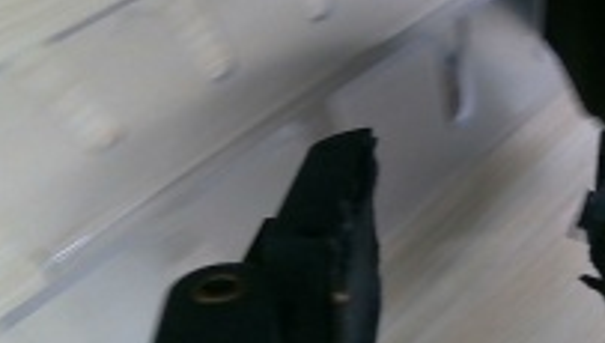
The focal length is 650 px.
i need the depth for the stand @ <174, 79> -> 202 mm
Can you estimate how far the stand @ <174, 79> is from the point at <153, 10>? -> 25 mm
So is the point at <603, 76> further from the camera than 83 mm, would you say? -> yes
Check if the point at <278, 243> is closer to camera than the point at <49, 126>. -> yes
